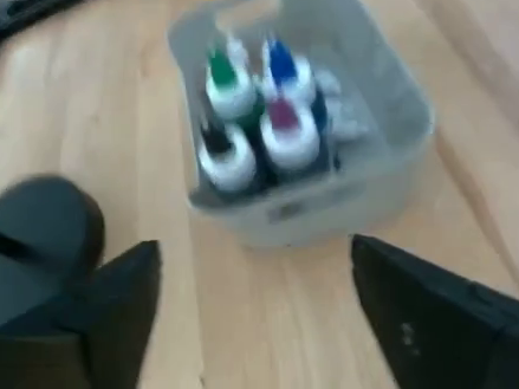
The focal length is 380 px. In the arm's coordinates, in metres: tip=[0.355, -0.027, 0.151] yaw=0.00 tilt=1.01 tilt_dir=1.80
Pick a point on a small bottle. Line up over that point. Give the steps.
Small bottle: pixel (292, 140)
Spot straight below the gripper: (324, 352)
Error right in the picture ≈ 0.010 m, after correcting for the viewing angle (in raw pixels, the point is left of the landing spot)
Error up in the picture ≈ 0.078 m
Picture right, in the arm's axes = (cos(yaw), sin(yaw)) = (cos(0.00), sin(0.00)) = (1.000, 0.000)
Picture up, in the arm's axes = (-sin(yaw), cos(yaw)) = (0.000, 1.000)
Move = error right × picture right + error up × picture up = 0.010 × (1.000, 0.000) + 0.078 × (0.000, 1.000) = (0.010, 0.078) m
Target = tip + move = (0.355, -0.027) + (0.010, 0.078) = (0.365, 0.051) m
Distance to move = √(0.010² + 0.078²) = 0.079 m
Lined up before the move (within 0.02 m)? 0.079 ≥ 0.02, so no
